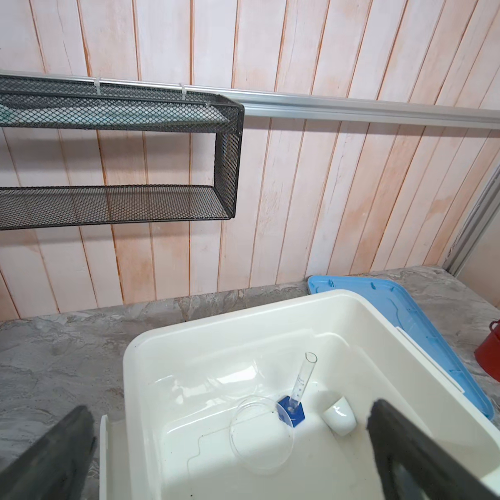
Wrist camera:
Determine where the blue-based graduated cylinder lies with respect to the gripper's fingertips, reporting x, y, z in centimetres with camera axes x forward, y left, z up.
=> [28.9, -9.8, -10.6]
